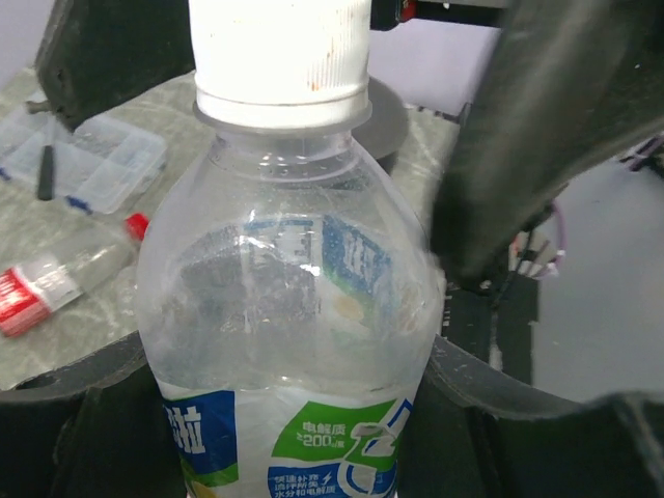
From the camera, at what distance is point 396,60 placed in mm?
776

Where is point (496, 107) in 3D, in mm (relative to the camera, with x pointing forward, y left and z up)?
(48, -18, 15)

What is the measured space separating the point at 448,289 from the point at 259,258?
543 millimetres

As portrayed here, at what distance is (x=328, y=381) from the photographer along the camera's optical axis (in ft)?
0.261

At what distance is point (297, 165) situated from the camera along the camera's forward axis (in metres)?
0.078

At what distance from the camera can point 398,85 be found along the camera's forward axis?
81.4 cm

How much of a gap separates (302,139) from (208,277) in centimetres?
2.8

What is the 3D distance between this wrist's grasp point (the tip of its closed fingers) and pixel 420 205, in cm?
54.1

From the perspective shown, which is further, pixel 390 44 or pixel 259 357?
pixel 390 44

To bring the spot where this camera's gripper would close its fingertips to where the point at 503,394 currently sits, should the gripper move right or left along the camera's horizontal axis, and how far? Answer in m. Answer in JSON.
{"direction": "right", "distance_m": 0.039}

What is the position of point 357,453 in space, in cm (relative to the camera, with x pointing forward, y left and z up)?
(8.8, -0.5, -4.0)

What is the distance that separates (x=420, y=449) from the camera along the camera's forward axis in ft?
0.298

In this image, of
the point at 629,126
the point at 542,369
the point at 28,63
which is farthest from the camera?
the point at 28,63

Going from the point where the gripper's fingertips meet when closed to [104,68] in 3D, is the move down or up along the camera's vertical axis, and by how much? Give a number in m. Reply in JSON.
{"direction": "up", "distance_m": 0.058}

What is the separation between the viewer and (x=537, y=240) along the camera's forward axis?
66.4 centimetres

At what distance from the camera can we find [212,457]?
8.8 cm

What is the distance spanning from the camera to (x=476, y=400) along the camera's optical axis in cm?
7.0

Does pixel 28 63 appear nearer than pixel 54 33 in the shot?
No

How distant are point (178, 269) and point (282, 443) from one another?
3.9 centimetres

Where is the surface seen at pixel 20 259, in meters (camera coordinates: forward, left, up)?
(0.514, 0.370, -0.013)

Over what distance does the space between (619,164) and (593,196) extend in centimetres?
11.3

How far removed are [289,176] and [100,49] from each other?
55 millimetres

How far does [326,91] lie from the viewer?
0.071 meters

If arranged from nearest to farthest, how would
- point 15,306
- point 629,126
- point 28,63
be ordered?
point 629,126
point 15,306
point 28,63

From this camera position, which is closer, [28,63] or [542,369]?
[542,369]

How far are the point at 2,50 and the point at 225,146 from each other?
2.565 ft

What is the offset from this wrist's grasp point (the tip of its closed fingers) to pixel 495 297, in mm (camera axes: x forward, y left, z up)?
(440, -223, -45)
